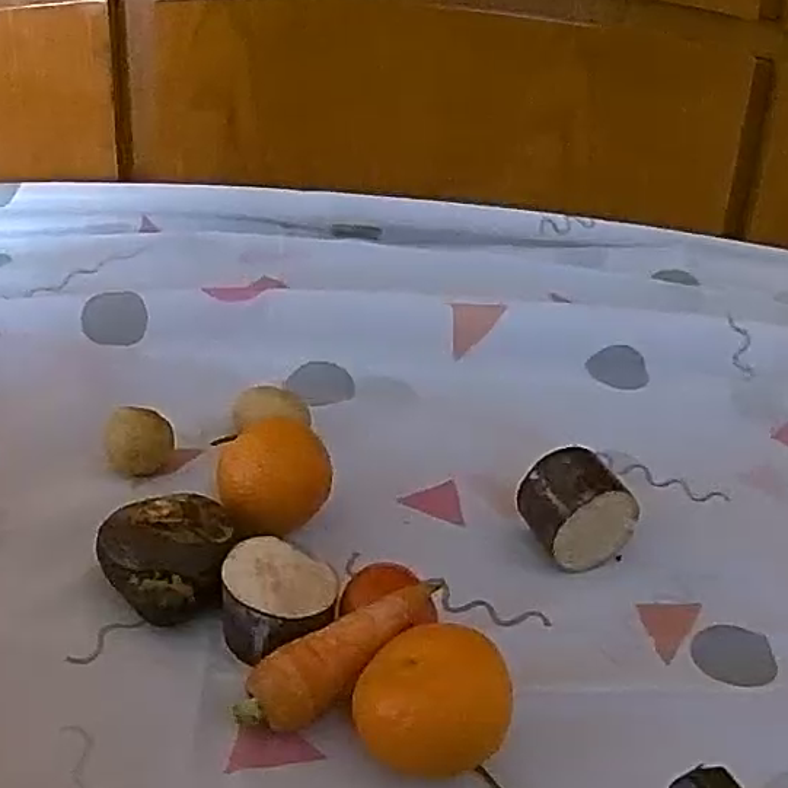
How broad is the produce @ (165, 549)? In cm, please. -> 4.1
